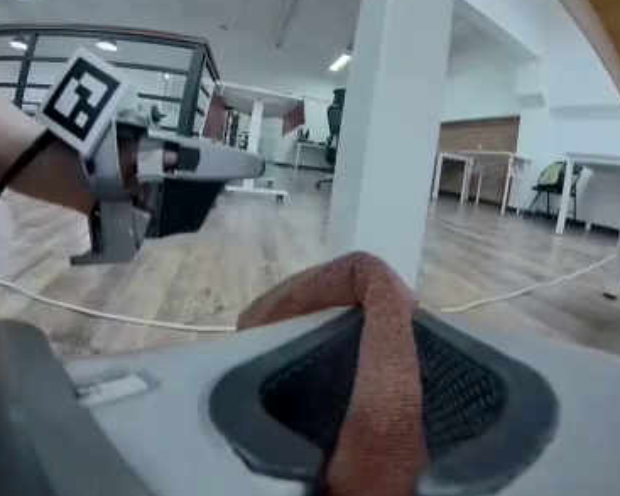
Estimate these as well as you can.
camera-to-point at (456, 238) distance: 128 cm
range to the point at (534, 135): 208 cm
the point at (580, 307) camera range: 52 cm
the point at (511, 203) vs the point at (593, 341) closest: the point at (593, 341)
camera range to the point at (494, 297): 65 cm
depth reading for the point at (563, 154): 183 cm
